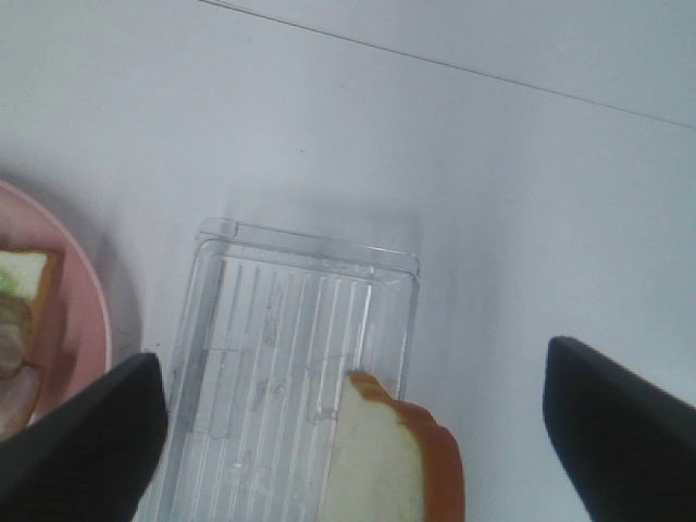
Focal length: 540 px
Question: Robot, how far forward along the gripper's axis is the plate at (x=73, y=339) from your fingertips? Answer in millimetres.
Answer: 180 millimetres

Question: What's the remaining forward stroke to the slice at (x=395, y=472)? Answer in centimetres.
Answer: 10 centimetres

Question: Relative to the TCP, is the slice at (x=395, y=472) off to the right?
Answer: yes

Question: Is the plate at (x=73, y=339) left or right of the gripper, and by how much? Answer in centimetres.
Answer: 16 centimetres left

